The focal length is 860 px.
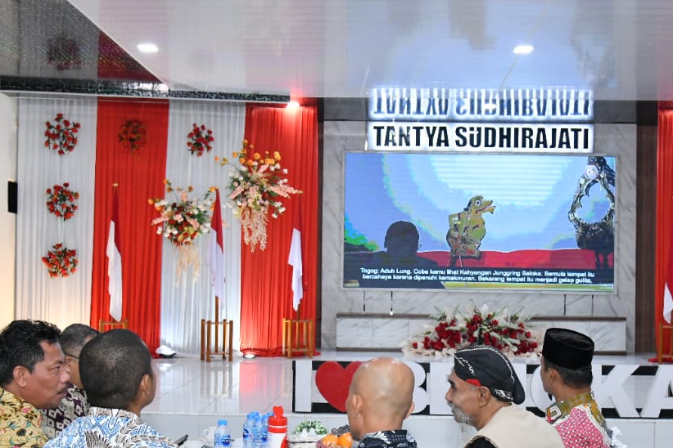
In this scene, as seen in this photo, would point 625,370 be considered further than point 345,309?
No

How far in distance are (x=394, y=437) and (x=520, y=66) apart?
763cm

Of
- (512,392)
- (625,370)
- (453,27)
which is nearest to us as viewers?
(512,392)

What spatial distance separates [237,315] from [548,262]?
14.4 feet

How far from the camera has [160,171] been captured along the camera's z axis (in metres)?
11.5

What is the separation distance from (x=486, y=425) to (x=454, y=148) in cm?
977

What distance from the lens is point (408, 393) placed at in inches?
87.7

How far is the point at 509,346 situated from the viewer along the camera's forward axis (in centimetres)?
729

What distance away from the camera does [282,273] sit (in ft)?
37.2

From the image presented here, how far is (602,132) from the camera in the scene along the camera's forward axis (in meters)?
12.0

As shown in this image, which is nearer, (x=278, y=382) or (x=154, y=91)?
(x=278, y=382)

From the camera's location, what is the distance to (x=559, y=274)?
470 inches

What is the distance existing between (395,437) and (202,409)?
501cm

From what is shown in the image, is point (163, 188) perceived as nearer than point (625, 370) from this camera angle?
No

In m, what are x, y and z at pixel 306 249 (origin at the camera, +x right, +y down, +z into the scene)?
(-0.40, 0.35, 11.38)

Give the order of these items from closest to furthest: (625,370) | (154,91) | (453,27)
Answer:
1. (625,370)
2. (453,27)
3. (154,91)

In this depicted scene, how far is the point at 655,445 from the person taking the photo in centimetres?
633

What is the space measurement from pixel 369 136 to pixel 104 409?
1011cm

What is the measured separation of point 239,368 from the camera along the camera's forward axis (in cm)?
990

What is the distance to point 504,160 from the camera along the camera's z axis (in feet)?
39.7

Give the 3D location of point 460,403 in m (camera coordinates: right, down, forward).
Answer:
(0.39, 0.56, 2.64)

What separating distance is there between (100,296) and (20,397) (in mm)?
8651

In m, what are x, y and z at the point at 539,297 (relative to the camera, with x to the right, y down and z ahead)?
(2.83, 1.02, 11.85)
